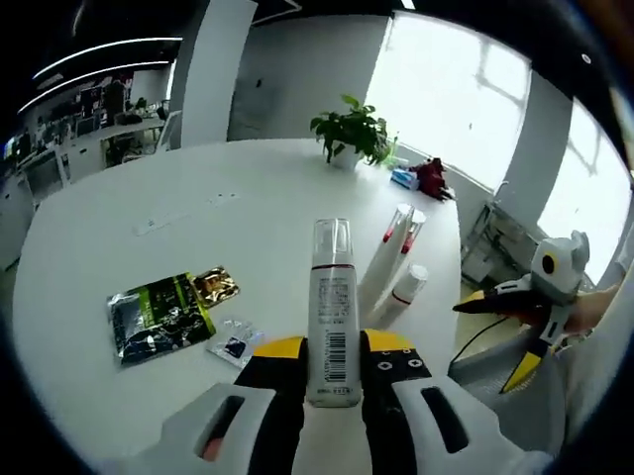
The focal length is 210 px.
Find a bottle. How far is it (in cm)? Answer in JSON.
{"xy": [331, 309], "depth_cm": 10.7}
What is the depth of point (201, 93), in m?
1.82
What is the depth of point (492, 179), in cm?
162.2
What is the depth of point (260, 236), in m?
0.40
